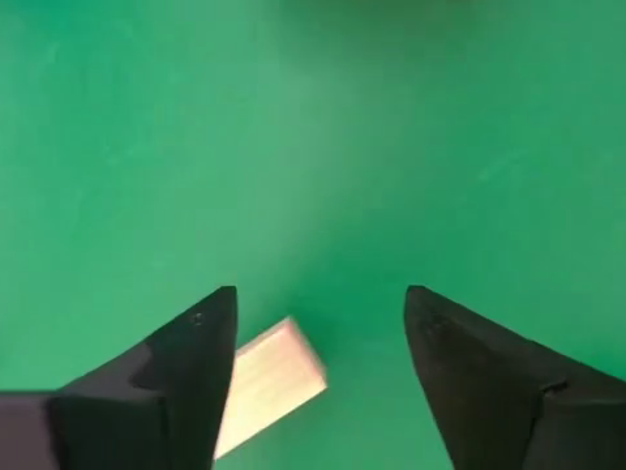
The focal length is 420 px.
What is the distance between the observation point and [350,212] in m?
0.192

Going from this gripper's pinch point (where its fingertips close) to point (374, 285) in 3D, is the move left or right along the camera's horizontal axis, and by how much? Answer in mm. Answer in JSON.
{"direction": "right", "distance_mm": 25}

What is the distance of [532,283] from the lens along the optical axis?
189mm

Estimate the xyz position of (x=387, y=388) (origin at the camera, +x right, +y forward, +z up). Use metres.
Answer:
(0.032, 0.186, -0.067)

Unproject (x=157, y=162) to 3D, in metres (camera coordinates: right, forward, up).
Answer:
(-0.074, 0.194, 0.034)

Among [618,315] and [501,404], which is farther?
[618,315]

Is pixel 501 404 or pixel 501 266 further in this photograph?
pixel 501 266

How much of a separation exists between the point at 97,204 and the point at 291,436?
5.49 inches

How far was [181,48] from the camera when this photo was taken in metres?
0.198

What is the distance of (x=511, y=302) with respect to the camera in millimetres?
188

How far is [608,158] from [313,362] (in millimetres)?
155

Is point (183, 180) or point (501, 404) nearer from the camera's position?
point (501, 404)

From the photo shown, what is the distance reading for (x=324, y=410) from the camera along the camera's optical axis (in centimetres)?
18.6

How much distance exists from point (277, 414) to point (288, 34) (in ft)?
0.547

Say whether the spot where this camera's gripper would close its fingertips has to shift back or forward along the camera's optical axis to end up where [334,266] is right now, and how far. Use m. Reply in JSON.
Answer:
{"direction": "forward", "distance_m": 0.080}

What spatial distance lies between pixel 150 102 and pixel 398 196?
0.124m

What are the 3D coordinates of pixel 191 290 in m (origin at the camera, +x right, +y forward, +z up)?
(-0.056, 0.190, -0.025)

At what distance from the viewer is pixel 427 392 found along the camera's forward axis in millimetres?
97

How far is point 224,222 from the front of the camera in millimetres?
192

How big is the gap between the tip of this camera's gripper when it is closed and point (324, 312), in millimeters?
80

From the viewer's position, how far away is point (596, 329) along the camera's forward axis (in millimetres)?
187

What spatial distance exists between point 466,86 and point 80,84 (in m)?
0.182

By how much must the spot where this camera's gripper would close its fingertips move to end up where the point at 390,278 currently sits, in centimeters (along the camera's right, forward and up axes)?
(3.2, 8.0, 0.1)

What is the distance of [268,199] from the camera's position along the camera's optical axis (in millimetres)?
193

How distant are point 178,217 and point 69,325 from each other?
72mm
